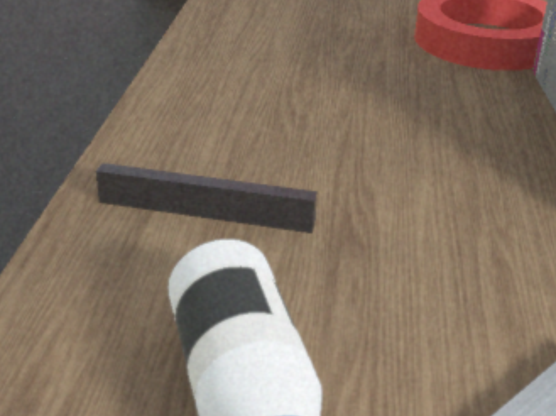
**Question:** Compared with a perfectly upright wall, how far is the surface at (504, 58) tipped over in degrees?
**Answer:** 0 degrees.

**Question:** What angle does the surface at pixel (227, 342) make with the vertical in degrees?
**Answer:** 65 degrees.

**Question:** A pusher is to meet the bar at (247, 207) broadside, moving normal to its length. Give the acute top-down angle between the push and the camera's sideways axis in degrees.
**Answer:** 79 degrees.

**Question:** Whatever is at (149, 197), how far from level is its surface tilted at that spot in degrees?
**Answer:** 90 degrees.

